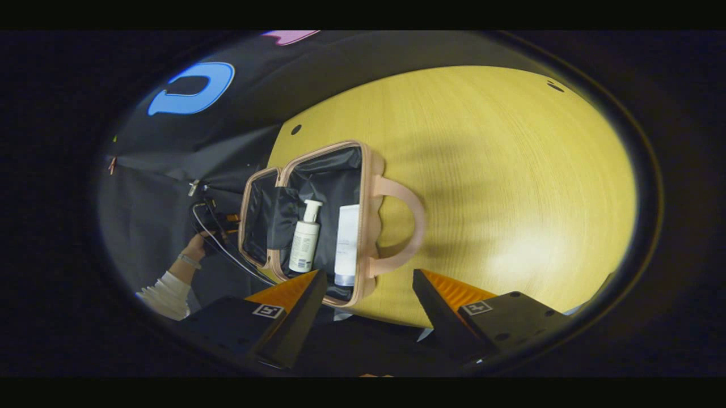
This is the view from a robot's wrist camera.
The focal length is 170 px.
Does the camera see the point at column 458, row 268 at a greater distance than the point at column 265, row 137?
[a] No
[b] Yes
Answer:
[a]
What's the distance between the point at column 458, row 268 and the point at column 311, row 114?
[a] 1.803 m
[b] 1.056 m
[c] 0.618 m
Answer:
[c]
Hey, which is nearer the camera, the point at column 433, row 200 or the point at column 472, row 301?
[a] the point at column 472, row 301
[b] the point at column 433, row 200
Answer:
[a]
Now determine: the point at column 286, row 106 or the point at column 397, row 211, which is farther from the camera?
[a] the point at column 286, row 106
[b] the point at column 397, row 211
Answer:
[a]
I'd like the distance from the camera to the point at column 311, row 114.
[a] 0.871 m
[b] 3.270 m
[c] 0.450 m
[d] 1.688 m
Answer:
[c]
